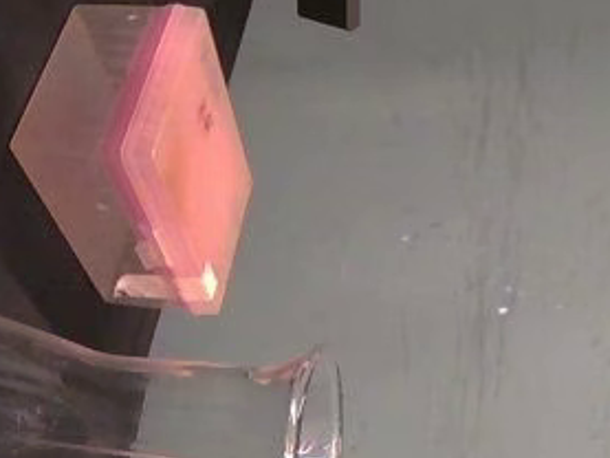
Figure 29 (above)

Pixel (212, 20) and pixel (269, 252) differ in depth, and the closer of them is pixel (212, 20).
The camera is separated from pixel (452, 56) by 105.7 centimeters.
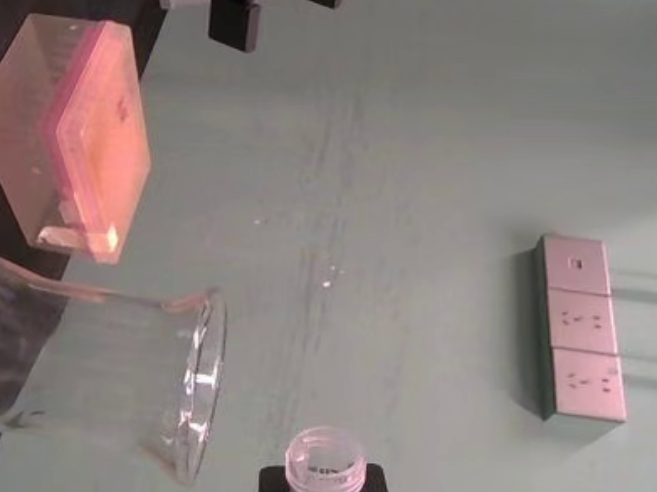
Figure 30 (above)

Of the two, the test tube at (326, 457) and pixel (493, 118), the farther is pixel (493, 118).
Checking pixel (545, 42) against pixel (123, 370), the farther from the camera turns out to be pixel (545, 42).
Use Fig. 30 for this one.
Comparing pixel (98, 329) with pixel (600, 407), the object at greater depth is pixel (600, 407).
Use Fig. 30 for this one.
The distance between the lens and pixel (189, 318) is 13.4 centimeters.
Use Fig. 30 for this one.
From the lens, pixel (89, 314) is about 13.9 centimeters away.
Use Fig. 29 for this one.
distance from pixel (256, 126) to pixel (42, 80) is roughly 67.9 centimeters
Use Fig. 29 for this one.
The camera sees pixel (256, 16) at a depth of 113.6 centimeters.
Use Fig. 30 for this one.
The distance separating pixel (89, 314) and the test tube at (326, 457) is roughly 6.2 centimeters.
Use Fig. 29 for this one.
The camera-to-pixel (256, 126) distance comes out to 103.4 centimeters.
